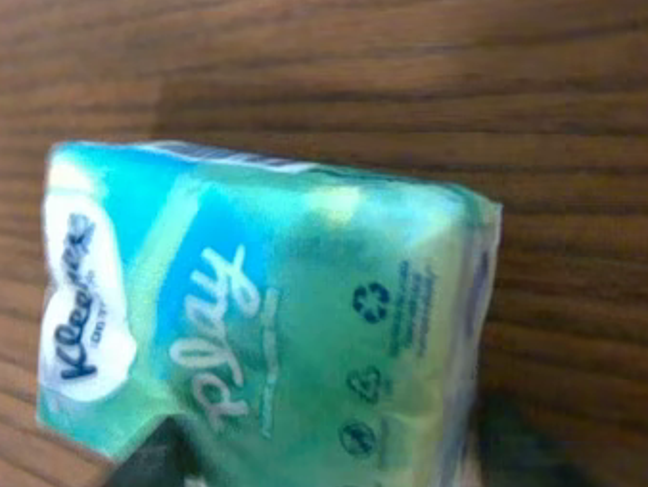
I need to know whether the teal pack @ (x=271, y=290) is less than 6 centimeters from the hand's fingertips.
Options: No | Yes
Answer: Yes
